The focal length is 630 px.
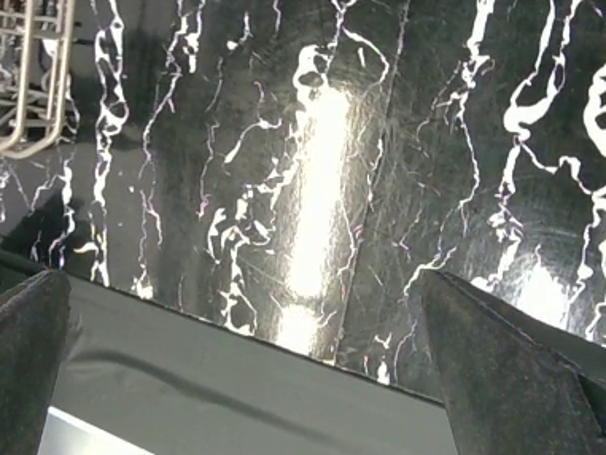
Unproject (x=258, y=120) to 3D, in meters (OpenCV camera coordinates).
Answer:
(-0.030, -0.072, 0.416)

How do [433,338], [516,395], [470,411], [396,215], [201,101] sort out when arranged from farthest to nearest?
[201,101], [396,215], [433,338], [470,411], [516,395]

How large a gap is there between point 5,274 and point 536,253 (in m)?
0.416

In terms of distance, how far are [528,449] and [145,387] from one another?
0.424 meters

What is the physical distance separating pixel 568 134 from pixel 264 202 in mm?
189

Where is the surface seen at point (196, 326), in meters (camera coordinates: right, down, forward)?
(-0.079, 0.073, 0.457)

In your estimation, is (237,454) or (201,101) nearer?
(201,101)

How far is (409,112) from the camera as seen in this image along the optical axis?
0.378 m

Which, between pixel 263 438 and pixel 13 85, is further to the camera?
pixel 13 85

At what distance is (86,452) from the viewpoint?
0.516m

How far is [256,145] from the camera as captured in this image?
1.373ft

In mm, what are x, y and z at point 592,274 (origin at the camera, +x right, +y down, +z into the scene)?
(159, 26, 356)

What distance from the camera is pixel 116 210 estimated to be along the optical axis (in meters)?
0.471

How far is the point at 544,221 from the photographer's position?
36.1 cm

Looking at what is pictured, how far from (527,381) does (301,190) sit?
31.9 cm

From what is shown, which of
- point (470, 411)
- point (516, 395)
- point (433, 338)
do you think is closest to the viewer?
point (516, 395)

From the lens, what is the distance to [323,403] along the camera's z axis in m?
0.426

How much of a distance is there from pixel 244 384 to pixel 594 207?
0.834ft

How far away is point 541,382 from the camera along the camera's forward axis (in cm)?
9.4

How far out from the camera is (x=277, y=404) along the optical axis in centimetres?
44.0

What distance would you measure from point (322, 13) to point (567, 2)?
139 mm

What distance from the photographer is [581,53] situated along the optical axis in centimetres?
34.1

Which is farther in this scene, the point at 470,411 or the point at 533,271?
the point at 533,271
